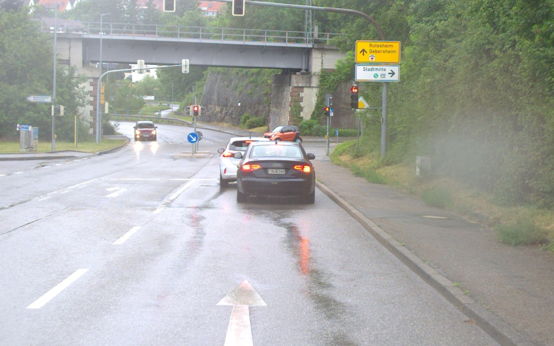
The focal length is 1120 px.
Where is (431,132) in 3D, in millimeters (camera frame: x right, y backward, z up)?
(4527, -32899, 1190)

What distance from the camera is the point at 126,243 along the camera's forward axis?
52.9 feet

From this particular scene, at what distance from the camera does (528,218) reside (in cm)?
1873

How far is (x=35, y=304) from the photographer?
10.4 meters

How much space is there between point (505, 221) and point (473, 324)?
33.9 feet

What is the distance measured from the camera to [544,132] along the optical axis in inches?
826

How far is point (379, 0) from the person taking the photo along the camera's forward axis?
56.2 metres

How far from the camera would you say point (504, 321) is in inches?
358

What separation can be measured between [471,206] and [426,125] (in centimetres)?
1430

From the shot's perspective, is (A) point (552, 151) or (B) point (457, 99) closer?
(A) point (552, 151)

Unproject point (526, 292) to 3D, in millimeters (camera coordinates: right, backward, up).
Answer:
(2428, -10899, -1154)

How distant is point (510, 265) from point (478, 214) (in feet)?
27.6

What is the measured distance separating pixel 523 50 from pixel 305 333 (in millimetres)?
14474

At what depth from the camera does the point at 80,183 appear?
32.5 m

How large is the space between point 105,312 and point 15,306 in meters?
0.88

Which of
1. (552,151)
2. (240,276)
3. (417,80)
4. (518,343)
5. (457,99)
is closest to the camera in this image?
(518,343)

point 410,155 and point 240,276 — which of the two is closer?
point 240,276

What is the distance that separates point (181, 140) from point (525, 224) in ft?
146

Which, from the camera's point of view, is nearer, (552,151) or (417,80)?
(552,151)

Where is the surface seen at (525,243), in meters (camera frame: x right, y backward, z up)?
(3.57, -16.11, -1.01)

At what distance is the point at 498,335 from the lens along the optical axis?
8729mm

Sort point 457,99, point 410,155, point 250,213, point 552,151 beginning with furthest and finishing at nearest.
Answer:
1. point 410,155
2. point 457,99
3. point 250,213
4. point 552,151

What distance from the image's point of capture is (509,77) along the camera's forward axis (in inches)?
866
